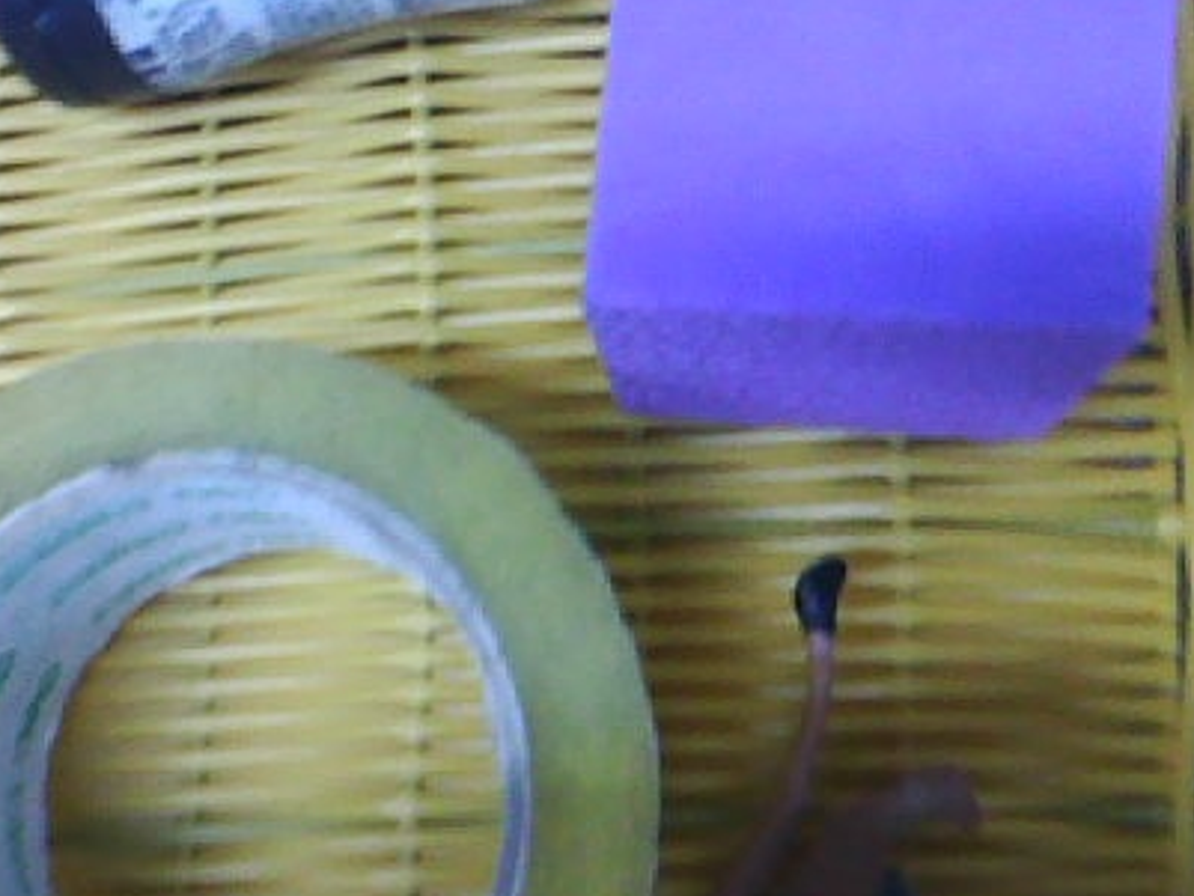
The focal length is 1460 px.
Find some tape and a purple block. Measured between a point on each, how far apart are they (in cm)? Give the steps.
Tape: pixel (123, 471), depth ≈ 18.0 cm
Purple block: pixel (885, 174), depth ≈ 16.1 cm
Gap across the image ≈ 9.3 cm
Depth gap = 18.0 - 16.1 = 1.9 cm
Straight-line distance = √(gap across the image² + depth gap²) = √(9.3² + 1.9²) = 9.5 cm
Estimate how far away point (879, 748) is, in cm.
21.5
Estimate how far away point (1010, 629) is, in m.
0.215
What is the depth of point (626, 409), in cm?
21.6
